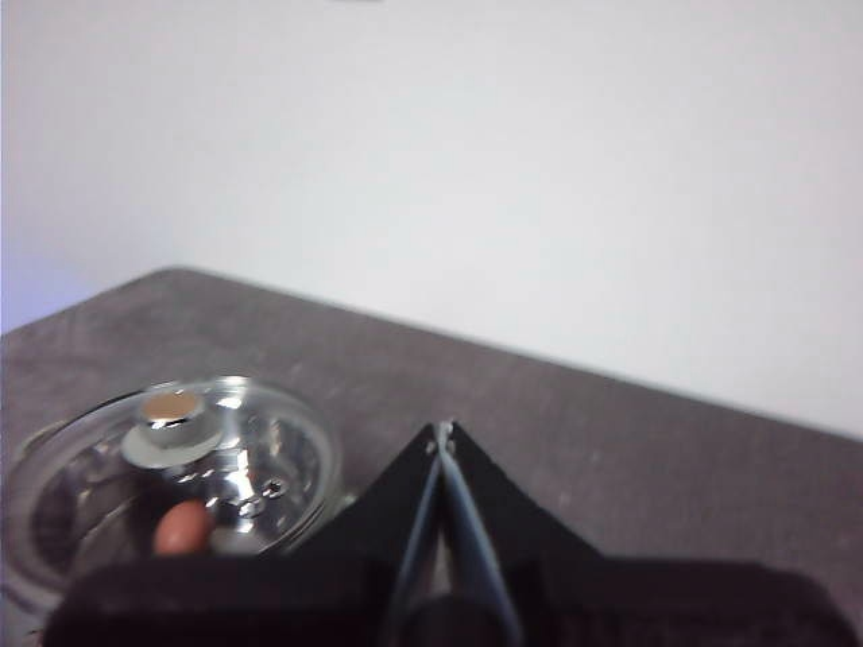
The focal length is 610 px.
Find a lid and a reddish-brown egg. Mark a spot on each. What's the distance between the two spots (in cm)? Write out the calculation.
Lid: at (256, 467), depth ≈ 54.9 cm
Reddish-brown egg: at (180, 529), depth ≈ 47.0 cm
Difference across the image ≈ 4.5 cm
Depth difference = 54.9 - 47.0 = 7.9 cm
Total distance = √(difference across the image² + depth difference²) = √(4.5² + 7.9²) = 9.1 cm
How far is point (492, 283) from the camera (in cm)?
88.7
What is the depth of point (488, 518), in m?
0.088
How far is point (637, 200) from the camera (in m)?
0.756
